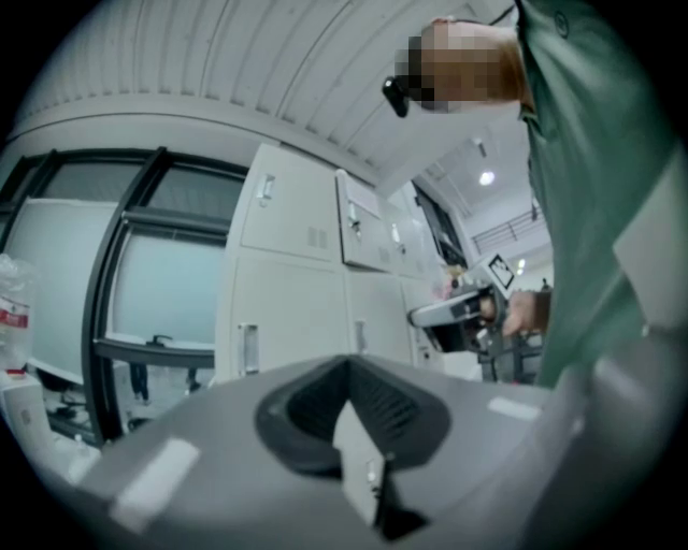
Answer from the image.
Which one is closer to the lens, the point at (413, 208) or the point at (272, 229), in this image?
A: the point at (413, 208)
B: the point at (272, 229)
B: the point at (272, 229)
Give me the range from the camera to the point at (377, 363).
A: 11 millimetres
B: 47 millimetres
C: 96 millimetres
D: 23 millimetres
C: 96 millimetres
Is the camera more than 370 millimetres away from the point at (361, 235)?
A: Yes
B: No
A: Yes
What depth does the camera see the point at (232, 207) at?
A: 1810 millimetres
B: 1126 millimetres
B: 1126 millimetres
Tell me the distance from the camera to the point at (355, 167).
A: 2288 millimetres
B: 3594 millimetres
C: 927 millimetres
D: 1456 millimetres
D: 1456 millimetres
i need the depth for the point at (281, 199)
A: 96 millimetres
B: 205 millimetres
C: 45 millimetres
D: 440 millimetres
D: 440 millimetres
